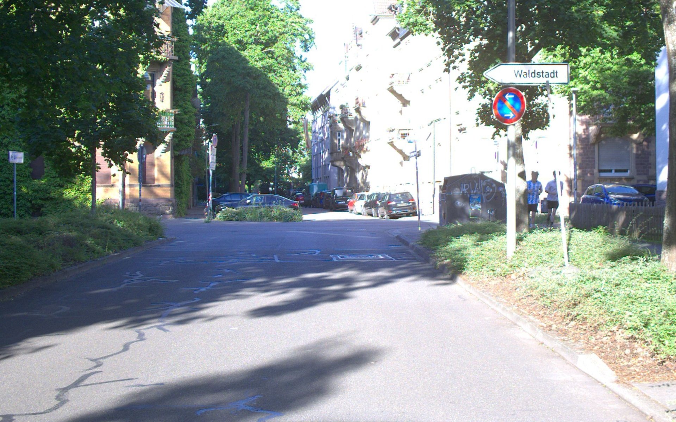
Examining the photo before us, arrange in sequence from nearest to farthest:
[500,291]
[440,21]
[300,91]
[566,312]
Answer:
[566,312], [500,291], [440,21], [300,91]

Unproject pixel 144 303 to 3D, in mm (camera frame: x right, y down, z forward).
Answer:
(-2652, 1338, 16738)

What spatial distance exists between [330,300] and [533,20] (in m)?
7.74

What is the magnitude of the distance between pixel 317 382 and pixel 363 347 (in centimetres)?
223

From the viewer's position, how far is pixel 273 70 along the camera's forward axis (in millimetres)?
78955

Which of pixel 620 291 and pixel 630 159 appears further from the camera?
pixel 630 159

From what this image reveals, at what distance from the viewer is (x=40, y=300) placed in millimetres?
17789

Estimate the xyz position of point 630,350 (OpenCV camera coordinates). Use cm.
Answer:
(259, 126, 1063)

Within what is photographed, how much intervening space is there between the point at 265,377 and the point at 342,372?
2.33ft

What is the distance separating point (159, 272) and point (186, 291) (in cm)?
496

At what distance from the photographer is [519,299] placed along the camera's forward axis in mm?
16083

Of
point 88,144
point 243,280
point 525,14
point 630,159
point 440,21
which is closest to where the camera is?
point 243,280

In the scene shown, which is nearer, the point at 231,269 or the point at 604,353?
the point at 604,353

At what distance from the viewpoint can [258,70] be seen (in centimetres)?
7794

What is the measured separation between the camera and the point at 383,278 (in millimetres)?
20940

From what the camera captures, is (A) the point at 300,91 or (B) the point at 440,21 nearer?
(B) the point at 440,21

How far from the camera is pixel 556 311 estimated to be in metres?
14.2

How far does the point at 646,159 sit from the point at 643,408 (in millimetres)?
53608

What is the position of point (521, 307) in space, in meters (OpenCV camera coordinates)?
(2.31, 1.24, 14.97)

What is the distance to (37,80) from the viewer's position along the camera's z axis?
23671 millimetres

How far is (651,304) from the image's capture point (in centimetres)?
1167

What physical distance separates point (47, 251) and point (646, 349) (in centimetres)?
1236

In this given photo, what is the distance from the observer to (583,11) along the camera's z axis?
2124 centimetres
